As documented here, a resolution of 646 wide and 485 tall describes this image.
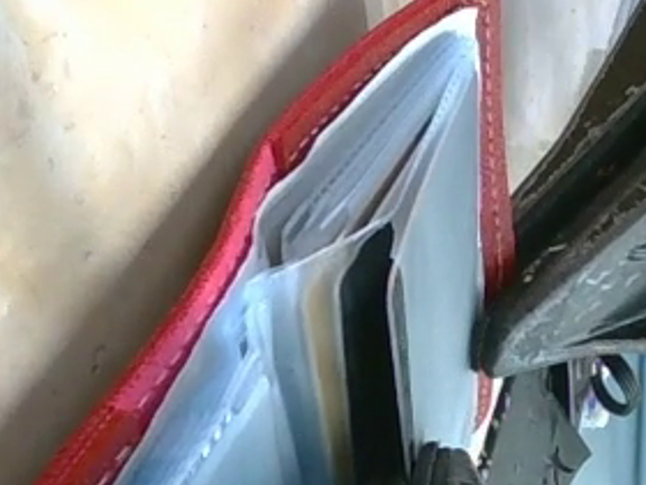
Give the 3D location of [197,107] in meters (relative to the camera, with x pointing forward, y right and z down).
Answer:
(0.117, -0.014, -0.015)

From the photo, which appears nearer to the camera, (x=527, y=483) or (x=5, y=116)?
(x=5, y=116)

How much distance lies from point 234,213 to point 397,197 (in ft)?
0.080

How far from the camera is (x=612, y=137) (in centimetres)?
19.3

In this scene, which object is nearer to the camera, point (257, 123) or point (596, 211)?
point (257, 123)

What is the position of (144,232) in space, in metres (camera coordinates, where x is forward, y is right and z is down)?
(0.109, -0.019, -0.001)

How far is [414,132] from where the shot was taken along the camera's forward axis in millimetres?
138

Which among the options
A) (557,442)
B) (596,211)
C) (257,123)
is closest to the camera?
(257,123)

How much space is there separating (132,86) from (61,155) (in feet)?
0.044

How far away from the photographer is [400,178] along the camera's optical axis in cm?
13.3

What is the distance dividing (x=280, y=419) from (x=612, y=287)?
93mm

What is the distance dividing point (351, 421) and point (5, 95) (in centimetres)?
6.0

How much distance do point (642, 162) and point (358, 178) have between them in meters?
0.082

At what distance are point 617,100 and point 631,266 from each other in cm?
3.3

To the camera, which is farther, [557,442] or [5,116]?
[557,442]

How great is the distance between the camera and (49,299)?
0.094 metres

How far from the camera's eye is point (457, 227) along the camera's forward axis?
0.514 ft

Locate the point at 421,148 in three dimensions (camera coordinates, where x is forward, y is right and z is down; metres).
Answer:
(0.137, 0.014, -0.013)

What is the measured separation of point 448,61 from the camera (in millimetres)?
147

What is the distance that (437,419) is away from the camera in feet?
0.503

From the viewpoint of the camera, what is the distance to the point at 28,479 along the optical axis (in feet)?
0.305

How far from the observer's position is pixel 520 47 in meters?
0.275

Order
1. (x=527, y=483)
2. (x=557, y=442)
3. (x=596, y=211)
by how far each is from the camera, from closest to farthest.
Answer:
(x=596, y=211) < (x=527, y=483) < (x=557, y=442)
